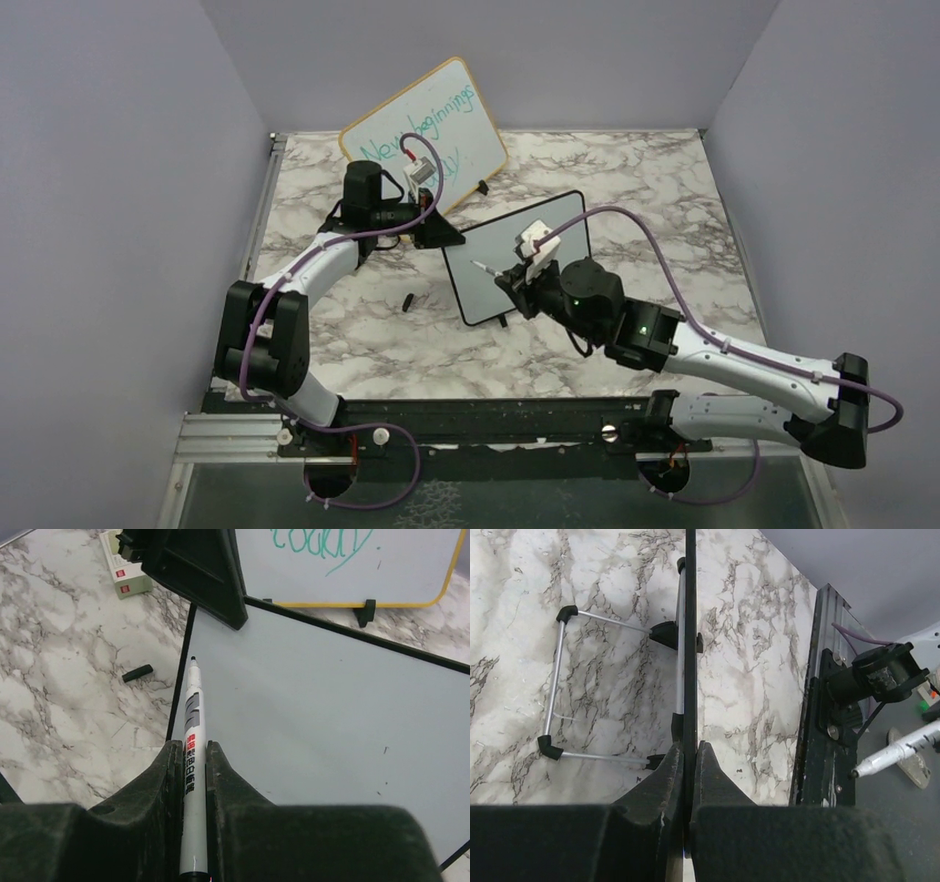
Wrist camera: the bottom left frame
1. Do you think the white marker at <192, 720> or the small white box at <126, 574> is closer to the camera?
The white marker is closer to the camera.
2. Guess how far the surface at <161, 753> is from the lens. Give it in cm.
Roughly 12.2 centimetres.
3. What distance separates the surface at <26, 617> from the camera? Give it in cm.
44.7 centimetres, roughly.
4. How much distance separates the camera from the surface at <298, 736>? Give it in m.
About 0.292 metres from the camera.
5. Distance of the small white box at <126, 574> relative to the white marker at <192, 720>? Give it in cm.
approx 38.9 centimetres
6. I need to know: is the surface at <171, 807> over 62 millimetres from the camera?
yes
